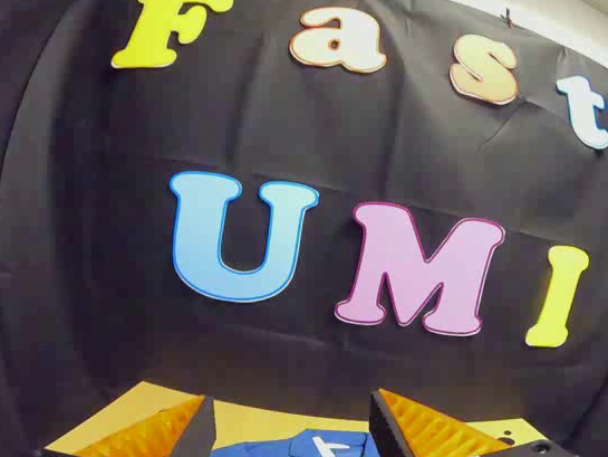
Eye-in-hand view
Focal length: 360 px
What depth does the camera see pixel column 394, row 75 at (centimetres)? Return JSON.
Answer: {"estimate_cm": 74}
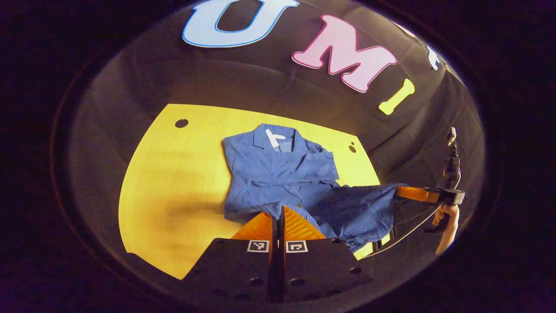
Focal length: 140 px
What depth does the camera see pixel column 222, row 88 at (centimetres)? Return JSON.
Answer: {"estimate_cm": 40}
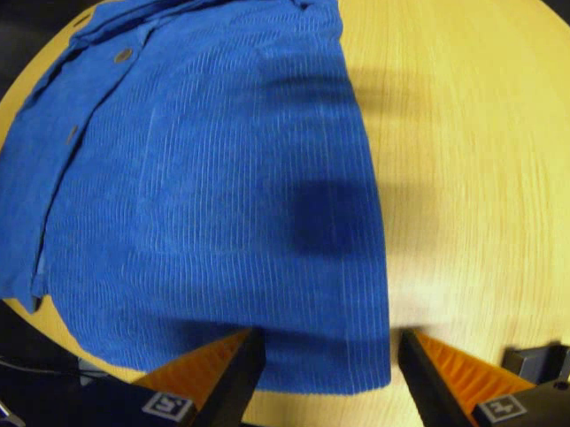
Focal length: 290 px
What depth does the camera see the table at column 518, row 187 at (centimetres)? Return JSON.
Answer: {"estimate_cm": 13}
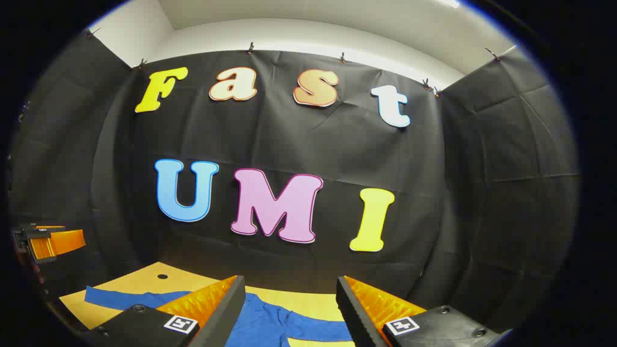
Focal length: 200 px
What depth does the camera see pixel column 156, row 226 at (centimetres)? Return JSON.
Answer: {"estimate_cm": 70}
